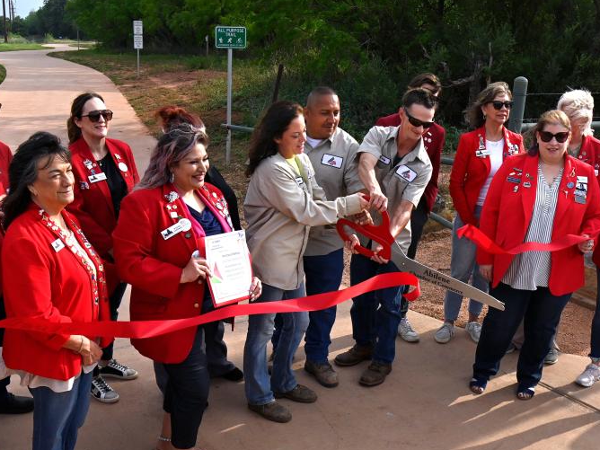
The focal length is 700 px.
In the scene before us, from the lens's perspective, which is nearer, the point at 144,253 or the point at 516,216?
the point at 144,253

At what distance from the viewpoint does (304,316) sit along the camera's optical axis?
4.24 metres

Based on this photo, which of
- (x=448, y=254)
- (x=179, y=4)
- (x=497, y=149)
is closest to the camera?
(x=497, y=149)

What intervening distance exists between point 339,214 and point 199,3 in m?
18.3

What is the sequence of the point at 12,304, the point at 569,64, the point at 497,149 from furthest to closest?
the point at 569,64
the point at 497,149
the point at 12,304

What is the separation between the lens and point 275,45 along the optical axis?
13.4 m

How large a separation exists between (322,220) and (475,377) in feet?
5.60

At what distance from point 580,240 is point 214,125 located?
1224 centimetres

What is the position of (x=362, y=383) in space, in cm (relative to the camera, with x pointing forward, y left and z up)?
(468, -42, -106)

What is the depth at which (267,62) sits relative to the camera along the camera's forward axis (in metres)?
14.6

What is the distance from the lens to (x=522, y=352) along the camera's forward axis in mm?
4688

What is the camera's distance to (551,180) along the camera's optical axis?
14.3 feet

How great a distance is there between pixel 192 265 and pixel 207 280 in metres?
0.14

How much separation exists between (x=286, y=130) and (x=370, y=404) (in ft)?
6.01

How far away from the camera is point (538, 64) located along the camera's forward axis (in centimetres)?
1257

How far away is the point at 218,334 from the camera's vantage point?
4.61 m

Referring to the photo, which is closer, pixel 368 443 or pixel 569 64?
pixel 368 443

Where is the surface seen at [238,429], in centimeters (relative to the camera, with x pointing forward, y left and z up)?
(408, 36, -121)

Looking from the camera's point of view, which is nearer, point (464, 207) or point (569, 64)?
point (464, 207)

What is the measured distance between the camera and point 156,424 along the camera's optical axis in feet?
13.4

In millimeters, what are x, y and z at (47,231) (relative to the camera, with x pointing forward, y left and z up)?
(2890, 1061, -26)

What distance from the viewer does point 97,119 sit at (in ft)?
13.0

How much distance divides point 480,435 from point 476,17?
10380 millimetres
